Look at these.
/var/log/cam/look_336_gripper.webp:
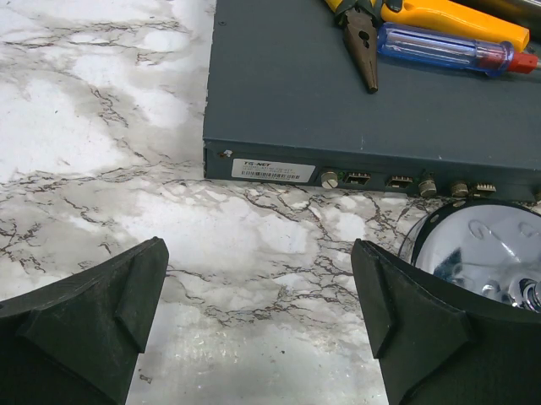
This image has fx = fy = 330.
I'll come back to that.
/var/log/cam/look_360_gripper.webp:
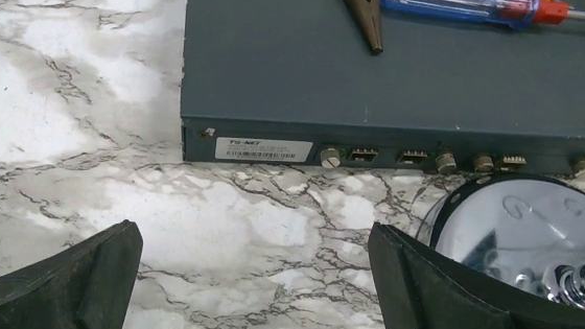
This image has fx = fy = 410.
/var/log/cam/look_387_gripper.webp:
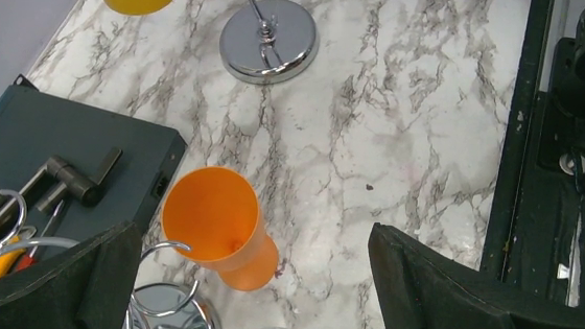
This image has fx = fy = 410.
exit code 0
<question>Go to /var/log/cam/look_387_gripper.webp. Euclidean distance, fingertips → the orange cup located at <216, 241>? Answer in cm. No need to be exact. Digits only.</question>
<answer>28</answer>
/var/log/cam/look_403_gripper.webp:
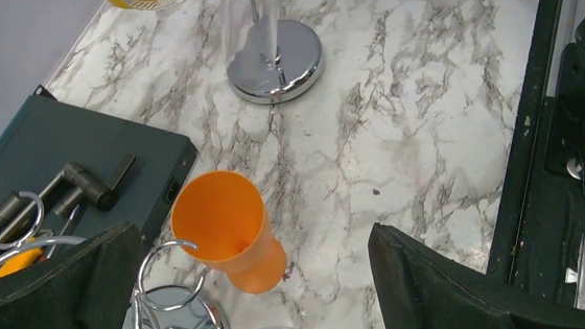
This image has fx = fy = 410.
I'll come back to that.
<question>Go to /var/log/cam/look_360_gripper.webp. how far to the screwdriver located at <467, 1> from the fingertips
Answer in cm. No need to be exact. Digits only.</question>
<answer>20</answer>
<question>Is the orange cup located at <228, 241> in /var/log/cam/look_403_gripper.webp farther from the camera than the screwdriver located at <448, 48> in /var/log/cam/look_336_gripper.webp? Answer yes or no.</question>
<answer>Yes.</answer>
